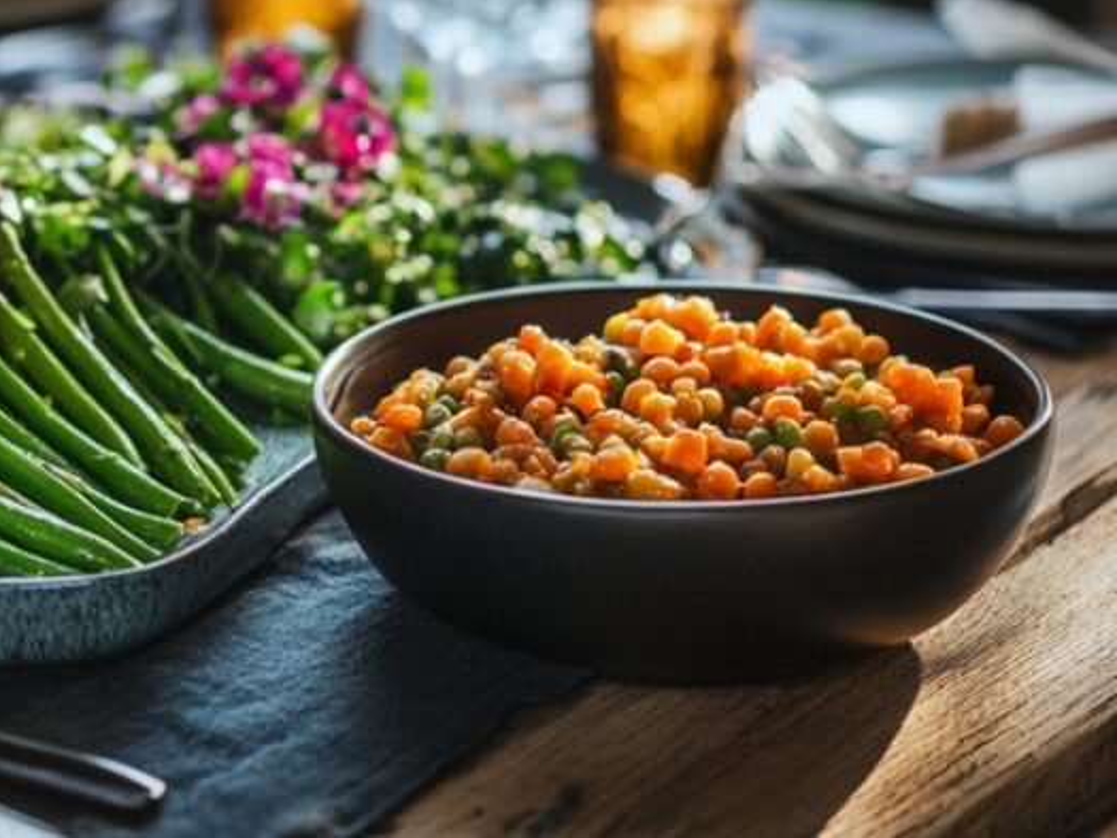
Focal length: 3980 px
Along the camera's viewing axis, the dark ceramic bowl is 4.2 ft out.
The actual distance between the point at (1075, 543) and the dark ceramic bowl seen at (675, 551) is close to 0.8 ft.
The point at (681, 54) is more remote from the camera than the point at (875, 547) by 1.9 ft.
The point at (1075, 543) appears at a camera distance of 4.7 ft.
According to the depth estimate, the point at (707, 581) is 4.2 ft from the camera.
